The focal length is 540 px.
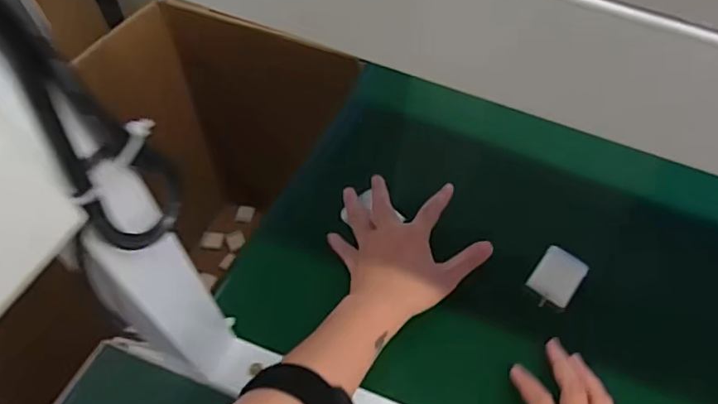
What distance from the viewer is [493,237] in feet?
2.806

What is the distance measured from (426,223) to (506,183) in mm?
422

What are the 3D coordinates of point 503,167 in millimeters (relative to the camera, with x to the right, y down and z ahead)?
(239, -56, 855)

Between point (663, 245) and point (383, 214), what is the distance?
0.432 m

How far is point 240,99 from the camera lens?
0.845m

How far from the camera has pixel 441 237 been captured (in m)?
0.898

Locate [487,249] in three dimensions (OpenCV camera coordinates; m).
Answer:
(0.116, 0.042, 0.472)

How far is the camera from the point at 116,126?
0.853 feet

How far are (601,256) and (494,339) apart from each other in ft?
1.183

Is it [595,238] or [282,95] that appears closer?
[595,238]

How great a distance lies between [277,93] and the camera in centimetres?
86.9

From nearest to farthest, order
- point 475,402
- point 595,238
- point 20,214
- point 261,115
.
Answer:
point 20,214, point 475,402, point 595,238, point 261,115

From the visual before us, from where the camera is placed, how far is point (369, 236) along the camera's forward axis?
0.489 metres

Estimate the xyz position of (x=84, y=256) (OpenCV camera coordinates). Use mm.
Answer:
(-130, 25, 285)

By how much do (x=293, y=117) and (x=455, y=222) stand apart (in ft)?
1.034

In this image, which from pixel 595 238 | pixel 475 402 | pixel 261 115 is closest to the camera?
pixel 475 402

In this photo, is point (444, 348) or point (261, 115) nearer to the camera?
point (444, 348)

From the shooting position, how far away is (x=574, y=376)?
1.418 feet

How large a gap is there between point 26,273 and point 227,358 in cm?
28.1

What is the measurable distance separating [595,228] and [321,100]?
0.478 metres

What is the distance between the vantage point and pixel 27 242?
8.79 inches

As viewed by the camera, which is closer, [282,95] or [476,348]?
[476,348]

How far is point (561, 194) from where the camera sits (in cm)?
80.0
